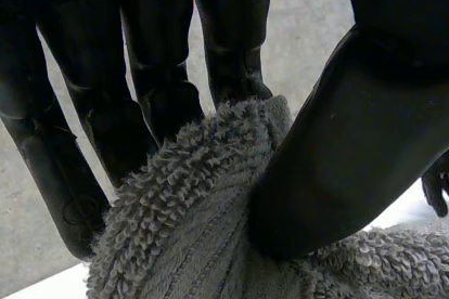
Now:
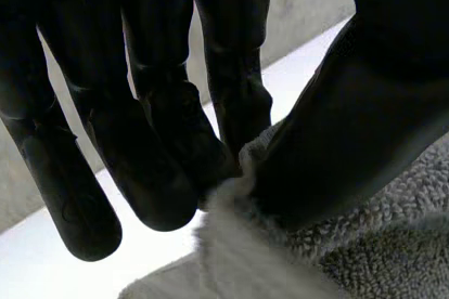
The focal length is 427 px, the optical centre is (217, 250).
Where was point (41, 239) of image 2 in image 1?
out of view
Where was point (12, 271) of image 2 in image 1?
out of view
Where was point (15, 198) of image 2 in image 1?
out of view
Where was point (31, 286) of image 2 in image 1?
out of view
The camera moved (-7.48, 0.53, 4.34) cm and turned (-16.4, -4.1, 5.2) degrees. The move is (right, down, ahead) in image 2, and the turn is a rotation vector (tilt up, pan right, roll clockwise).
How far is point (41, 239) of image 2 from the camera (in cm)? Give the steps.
In image 1: out of view, so can't triangulate
Depth by eye ≈ 56.1 cm
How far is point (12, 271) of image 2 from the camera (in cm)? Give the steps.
In image 1: out of view, so can't triangulate
Depth by eye ≈ 52.8 cm
